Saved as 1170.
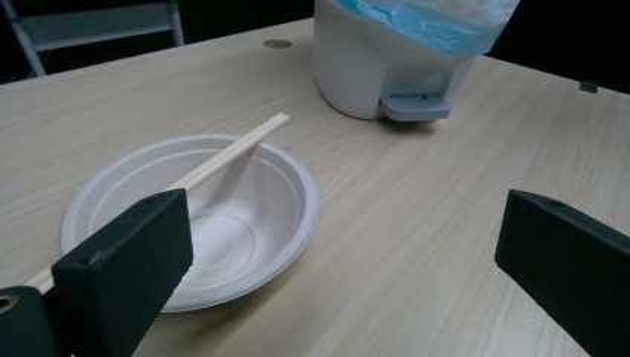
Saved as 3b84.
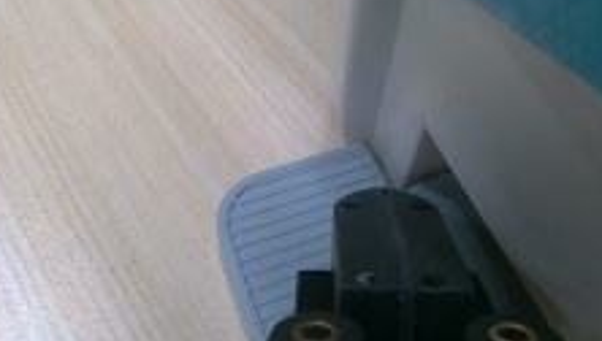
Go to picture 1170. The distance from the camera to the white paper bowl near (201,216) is 9.0 inches.
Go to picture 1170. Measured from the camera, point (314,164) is 11.4 inches away.
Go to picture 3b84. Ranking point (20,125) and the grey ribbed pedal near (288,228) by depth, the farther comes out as point (20,125).
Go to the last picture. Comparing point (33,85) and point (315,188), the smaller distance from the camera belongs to point (315,188).
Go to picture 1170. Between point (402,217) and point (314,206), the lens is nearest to point (314,206).
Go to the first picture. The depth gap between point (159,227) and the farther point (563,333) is 4.3 inches.
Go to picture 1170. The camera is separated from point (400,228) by 9.3 inches.
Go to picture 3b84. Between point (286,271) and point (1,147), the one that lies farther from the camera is point (1,147).
